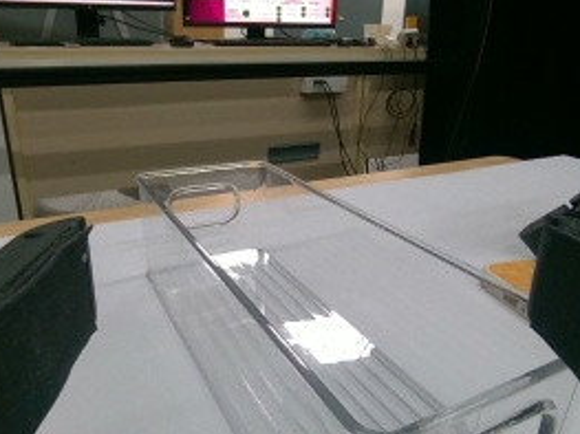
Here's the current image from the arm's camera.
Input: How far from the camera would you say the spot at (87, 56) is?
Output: 1.27 m
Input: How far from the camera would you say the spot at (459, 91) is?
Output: 1.55 m
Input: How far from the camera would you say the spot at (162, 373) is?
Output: 0.25 m
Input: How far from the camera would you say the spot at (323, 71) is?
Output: 1.31 m
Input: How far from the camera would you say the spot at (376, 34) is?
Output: 2.02 m
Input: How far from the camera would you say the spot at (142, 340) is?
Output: 0.27 m
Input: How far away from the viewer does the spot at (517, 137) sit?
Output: 1.67 m
